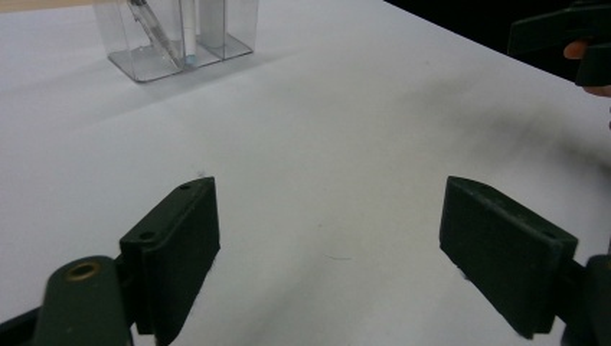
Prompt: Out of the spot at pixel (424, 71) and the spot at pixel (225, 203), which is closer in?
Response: the spot at pixel (225, 203)

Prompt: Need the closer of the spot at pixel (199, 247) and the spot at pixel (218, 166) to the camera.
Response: the spot at pixel (199, 247)

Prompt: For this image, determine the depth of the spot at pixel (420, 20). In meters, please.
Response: 0.510 m

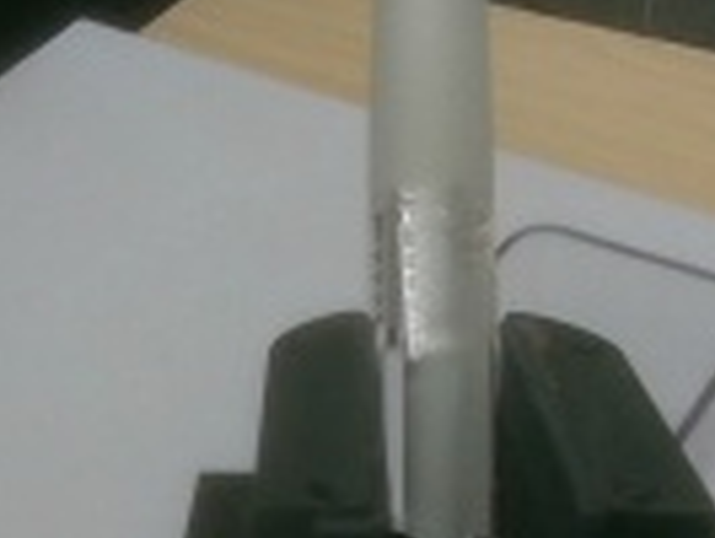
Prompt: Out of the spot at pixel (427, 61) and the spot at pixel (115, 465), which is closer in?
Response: the spot at pixel (427, 61)

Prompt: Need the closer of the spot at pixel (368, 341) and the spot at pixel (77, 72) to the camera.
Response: the spot at pixel (368, 341)

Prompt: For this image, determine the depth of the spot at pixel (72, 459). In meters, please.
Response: 0.331 m

